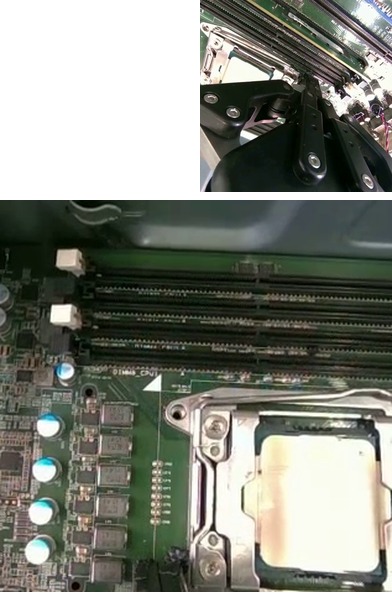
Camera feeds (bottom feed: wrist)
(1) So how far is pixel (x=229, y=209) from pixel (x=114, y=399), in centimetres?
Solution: Just about 8 centimetres.
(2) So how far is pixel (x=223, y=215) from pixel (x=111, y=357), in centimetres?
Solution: Just about 6 centimetres.
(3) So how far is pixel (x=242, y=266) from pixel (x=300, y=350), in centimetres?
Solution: Just about 4 centimetres.
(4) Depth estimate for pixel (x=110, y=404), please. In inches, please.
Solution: Close to 7 inches.
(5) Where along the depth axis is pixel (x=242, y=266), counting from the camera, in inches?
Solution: Around 7 inches.
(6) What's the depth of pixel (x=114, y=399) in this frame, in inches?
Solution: I'd say 7 inches.
